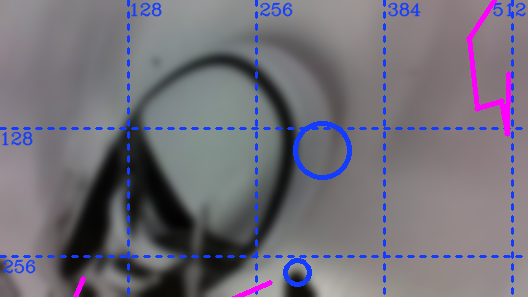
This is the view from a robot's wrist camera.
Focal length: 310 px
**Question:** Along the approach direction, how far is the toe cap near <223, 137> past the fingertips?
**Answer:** 0.9 inches

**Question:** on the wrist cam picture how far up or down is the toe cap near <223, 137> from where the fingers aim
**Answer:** up: 1.7 inches

